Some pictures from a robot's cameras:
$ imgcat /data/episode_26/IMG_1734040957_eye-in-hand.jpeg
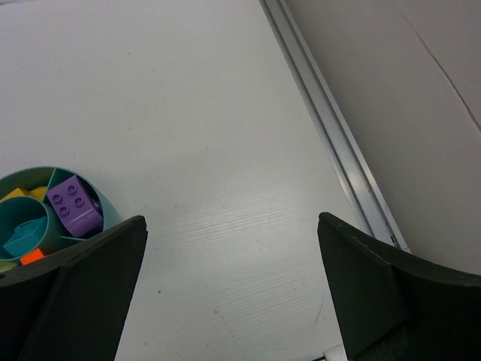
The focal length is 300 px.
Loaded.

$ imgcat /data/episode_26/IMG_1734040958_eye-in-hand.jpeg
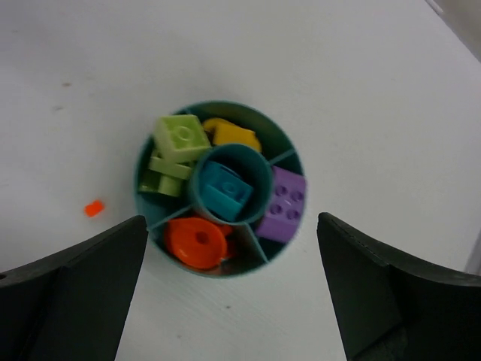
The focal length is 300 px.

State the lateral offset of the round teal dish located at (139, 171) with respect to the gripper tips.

7.4 cm left

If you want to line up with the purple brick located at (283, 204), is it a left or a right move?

right

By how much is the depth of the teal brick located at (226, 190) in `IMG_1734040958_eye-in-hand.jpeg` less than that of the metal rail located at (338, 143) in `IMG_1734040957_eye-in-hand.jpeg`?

25.1 cm

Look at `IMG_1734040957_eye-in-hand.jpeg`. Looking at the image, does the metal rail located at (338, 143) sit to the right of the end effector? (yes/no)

yes

